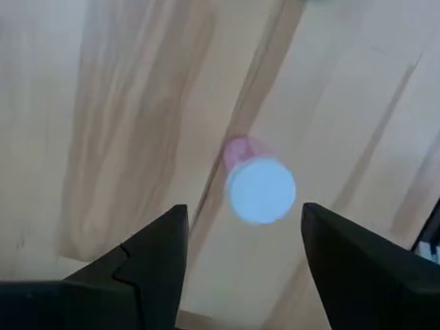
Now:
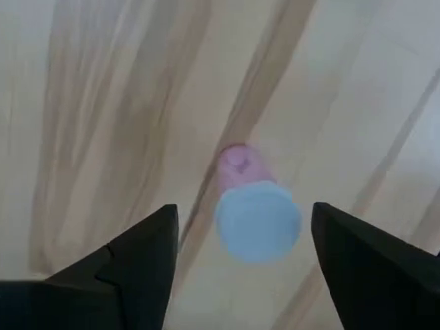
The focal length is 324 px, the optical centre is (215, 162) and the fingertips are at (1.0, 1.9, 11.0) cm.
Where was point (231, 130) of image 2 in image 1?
[235, 124]
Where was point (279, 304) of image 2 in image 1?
[279, 284]
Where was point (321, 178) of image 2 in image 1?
[311, 168]
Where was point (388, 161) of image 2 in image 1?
[371, 148]
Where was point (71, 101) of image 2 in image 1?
[98, 101]
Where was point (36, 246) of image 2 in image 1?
[64, 232]
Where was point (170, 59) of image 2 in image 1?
[183, 63]
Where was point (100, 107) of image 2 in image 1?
[123, 105]
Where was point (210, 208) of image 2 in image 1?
[218, 191]
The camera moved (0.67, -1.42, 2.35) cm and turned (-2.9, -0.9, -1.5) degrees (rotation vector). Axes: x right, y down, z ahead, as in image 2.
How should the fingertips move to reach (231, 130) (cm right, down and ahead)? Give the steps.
Match in image 1: (235, 124)
Lens distortion: small
With the camera's turn undone = (235, 124) rotated by (2.9, 0.9, 1.5) degrees = (241, 108)
Disparity in y = 108 − 130 = -22 px
Pixels from centre = 108 − 162 = -54 px
Depth = (focal length × move down − pixels from centre × move ahead) ÷ disparity = (324 × (-1.42) − (-54) × 2.35) ÷ (-22) = (-460.08 − (-126.9)) ÷ (-22) = -333.18 ÷ (-22) = 15.1 cm
Right of the camera = (x − centre x) × depth ÷ focal length = (231 − 215) × 15.1 ÷ 324 = 0.7 cm
Down from the camera = (y − centre y) × depth ÷ focal length = (130 − 162) × 15.1 ÷ 324 = -1.5 cm
Offset = (right, down, depth) − fingertips = (0.7, -1.5, 15.1) − (1.0, 1.9, 11.0) = (-0.3, -3.4, 4.1) cm
If I closed now, would that point be between the fingertips? no
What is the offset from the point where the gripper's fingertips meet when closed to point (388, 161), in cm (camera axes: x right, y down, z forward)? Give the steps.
Match in image 1: (371, 148)
Lens distortion: small
With the camera's turn undone = (371, 148) rotated by (2.9, 0.9, 1.5) degrees = (378, 136)
Disparity in y = 136 − 161 = -25 px
Pixels from centre = 136 − 162 = -26 px
Depth = (focal length × move down − pixels from centre × move ahead) ÷ disparity = (324 × (-1.42) − (-26) × 2.35) ÷ (-25) = (-460.08 − (-61.1)) ÷ (-25) = -398.98 ÷ (-25) = 16.0 cm
Right of the camera = (x − centre x) × depth ÷ focal length = (388 − 215) × 16.0 ÷ 324 = 8.5 cm
Down from the camera = (y − centre y) × depth ÷ focal length = (161 − 162) × 16.0 ÷ 324 = 0.0 cm
Offset = (right, down, depth) − fingertips = (8.5, 0.0, 16.0) − (1.0, 1.9, 11.0) = (7.5, -1.9, 5.0) cm
If I closed now, would that point be between the fingertips? no
